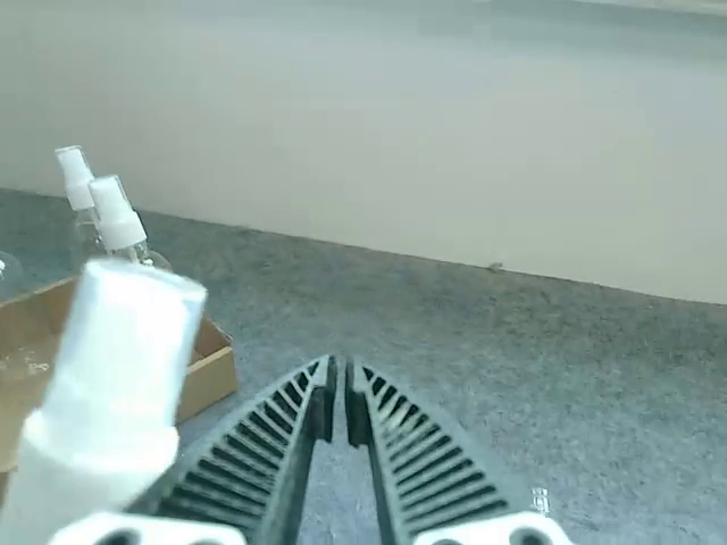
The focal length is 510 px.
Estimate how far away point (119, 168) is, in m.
0.547
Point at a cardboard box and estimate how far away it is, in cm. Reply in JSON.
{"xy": [31, 318], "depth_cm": 36.1}
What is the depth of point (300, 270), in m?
0.484
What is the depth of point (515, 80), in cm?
40.0
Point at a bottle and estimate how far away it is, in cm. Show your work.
Pixel: (119, 224)
Edges: (104, 241), (140, 220)
Size in pixels = √((140 - 104)² + (241 - 220)²) = 42 px
Physical size ≈ 2.4 cm
Distance = focal length × physical size / size in pixels = 510 × 2.4 / 42 = 29.1 cm
